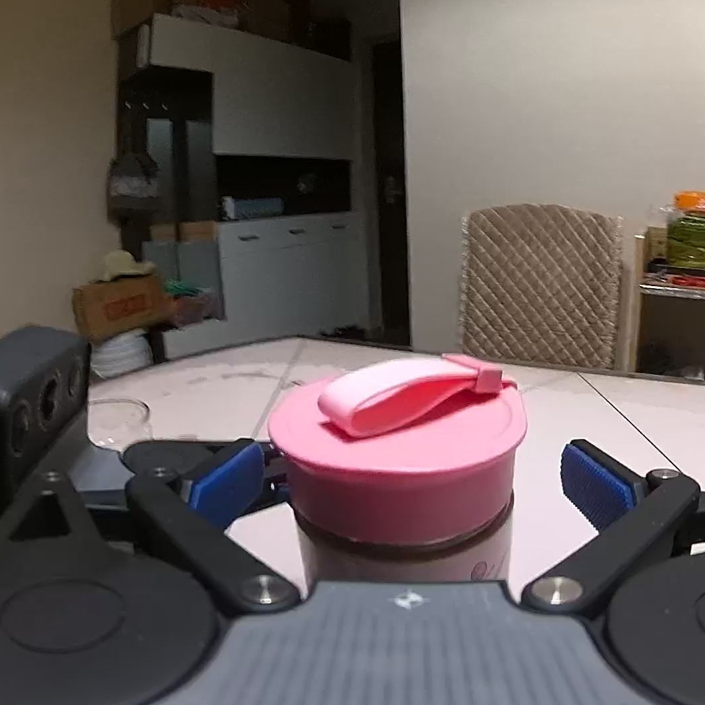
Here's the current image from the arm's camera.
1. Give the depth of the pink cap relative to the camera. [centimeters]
14.5
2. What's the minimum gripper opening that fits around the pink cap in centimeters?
7.9
